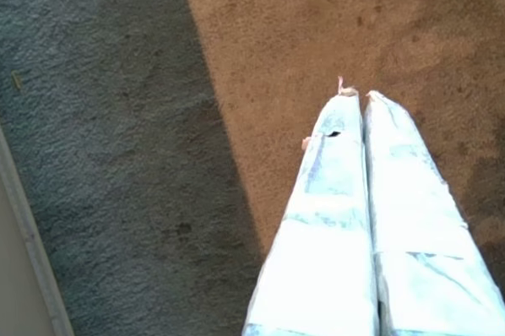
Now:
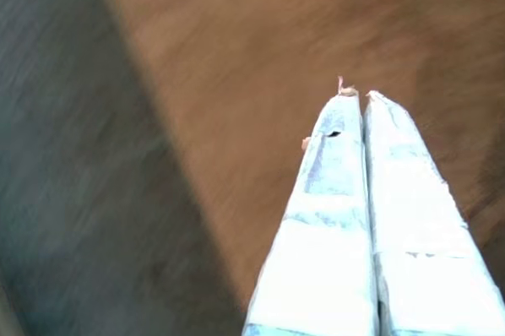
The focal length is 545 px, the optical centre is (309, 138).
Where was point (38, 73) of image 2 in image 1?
[85, 15]
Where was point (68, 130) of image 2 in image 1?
[110, 76]
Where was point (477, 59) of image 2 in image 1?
out of view
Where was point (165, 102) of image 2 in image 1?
[213, 58]
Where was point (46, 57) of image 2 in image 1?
[95, 0]
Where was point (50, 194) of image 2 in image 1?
[84, 140]
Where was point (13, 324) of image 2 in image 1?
[47, 263]
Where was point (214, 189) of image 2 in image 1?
[251, 152]
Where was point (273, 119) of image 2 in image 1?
[320, 87]
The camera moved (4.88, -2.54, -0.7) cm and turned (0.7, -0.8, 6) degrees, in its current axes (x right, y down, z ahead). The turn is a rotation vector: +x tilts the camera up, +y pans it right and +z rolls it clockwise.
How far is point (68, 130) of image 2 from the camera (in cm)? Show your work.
Same point in image 1: (110, 76)
Lens distortion: small
With the camera's turn undone = (110, 76) rotated by (-0.7, 0.8, -6) degrees = (114, 104)
Disparity in x = 114 - 68 = 46 px
Pixels from centre = 114 - 309 = -195 px
Depth = (focal length * move right - pixels from centre * move ahead) / disparity = (545 * 4.88 - (-195) * (-0.7)) / 46 = (2659.6 - 136.5) / 46 = 2523.1 / 46 = 54.9 cm
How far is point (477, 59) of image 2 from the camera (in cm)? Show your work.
Same point in image 1: out of view, so can't triangulate
Estimated depth: about 52.1 cm
